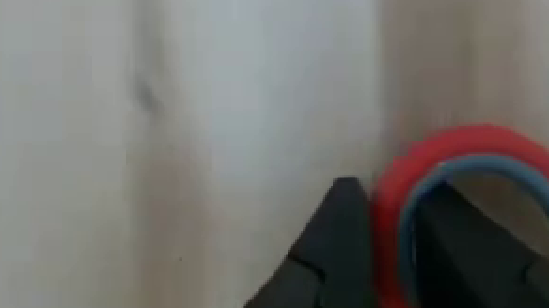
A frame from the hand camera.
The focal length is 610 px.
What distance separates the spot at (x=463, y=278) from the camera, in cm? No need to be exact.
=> Approximately 7cm
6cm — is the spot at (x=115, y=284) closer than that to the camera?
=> No
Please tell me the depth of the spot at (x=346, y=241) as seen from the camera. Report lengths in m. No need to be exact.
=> Approximately 0.08m
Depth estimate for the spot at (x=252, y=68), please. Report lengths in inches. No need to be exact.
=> Approximately 4in
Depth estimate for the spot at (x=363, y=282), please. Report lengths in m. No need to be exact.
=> Approximately 0.07m
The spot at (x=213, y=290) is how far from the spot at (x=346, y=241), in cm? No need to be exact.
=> Approximately 4cm
